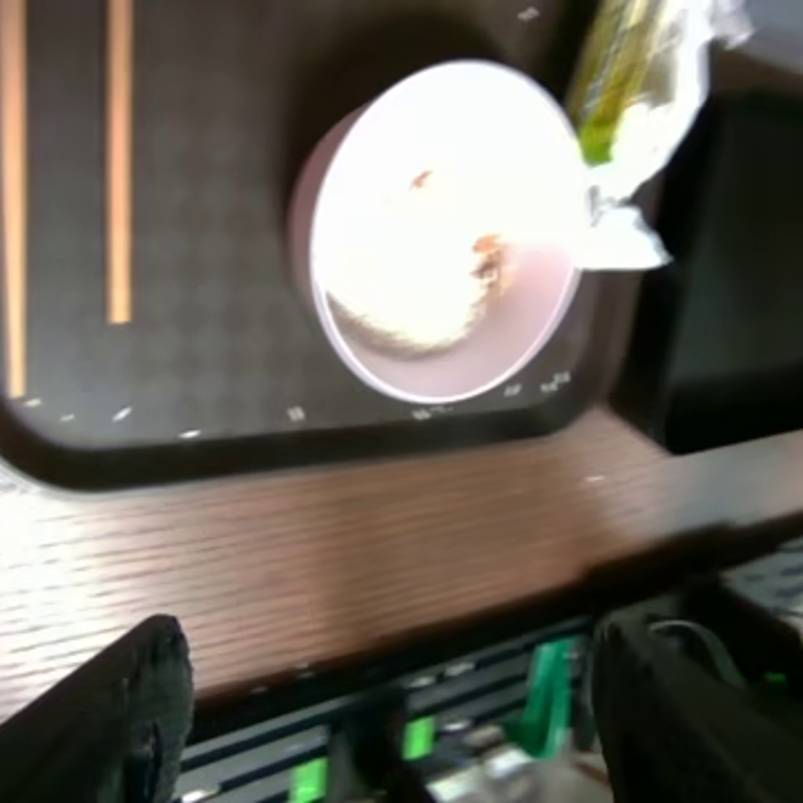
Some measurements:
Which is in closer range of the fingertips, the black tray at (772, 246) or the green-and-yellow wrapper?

The green-and-yellow wrapper is the closer one.

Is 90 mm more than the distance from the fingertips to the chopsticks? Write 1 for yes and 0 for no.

0

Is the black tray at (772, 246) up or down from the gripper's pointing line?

The gripper should go down.

